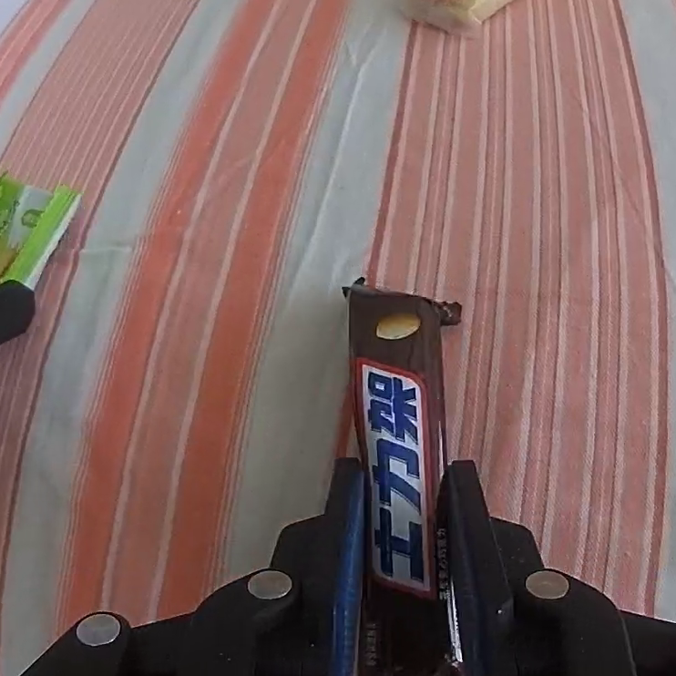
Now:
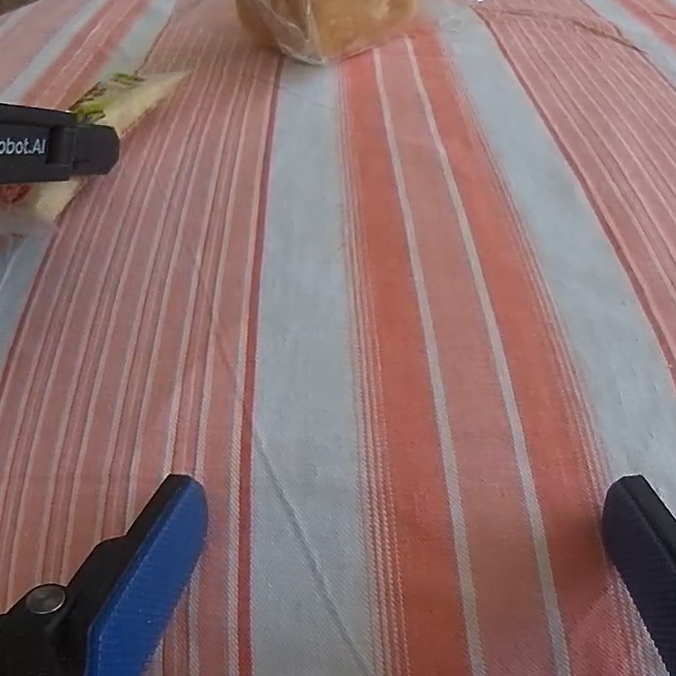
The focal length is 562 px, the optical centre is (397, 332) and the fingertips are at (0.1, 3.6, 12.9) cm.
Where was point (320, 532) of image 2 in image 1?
out of view
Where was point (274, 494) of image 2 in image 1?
out of view
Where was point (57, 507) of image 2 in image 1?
[481, 320]
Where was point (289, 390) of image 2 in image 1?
out of view
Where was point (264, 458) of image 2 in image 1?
out of view
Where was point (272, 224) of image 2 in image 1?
[646, 88]
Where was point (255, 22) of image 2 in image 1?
out of view
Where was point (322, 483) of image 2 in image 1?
out of view
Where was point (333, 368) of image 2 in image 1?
out of view
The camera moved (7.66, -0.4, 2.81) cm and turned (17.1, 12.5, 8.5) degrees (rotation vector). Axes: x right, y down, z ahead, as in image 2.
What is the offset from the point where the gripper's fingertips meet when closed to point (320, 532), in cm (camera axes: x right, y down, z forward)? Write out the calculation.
In image 1: out of view, so can't triangulate
Estimated depth ≈ 11.4 cm
Right of the camera ≈ -1.6 cm
Down from the camera ≈ 4.3 cm
From the fingertips = (right, down, depth) − fingertips = (-1.6, 4.3, 11.4) − (0.1, 3.6, 12.9) = (-1.7, 0.7, -1.5) cm
Is that point where the fingertips would close? yes
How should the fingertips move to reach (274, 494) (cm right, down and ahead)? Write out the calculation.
In image 1: out of view, so can't triangulate
Estimated depth ≈ 12.0 cm
Right of the camera ≈ -2.7 cm
Down from the camera ≈ 3.6 cm
From the fingertips = (right, down, depth) − fingertips = (-2.7, 3.6, 12.0) − (0.1, 3.6, 12.9) = (-2.8, 0.0, -0.9) cm
Is that point where the fingertips would close? maybe
